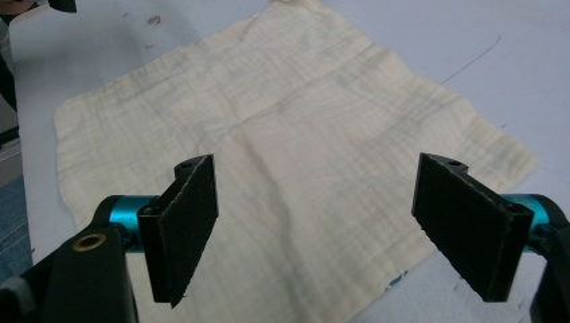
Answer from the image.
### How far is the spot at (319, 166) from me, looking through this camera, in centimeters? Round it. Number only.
20

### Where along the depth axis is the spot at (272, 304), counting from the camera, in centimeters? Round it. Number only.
16

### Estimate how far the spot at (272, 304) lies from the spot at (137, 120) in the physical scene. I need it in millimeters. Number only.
195

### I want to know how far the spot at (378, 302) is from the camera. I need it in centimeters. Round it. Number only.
15

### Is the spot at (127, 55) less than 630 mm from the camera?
yes

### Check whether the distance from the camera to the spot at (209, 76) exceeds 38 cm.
no

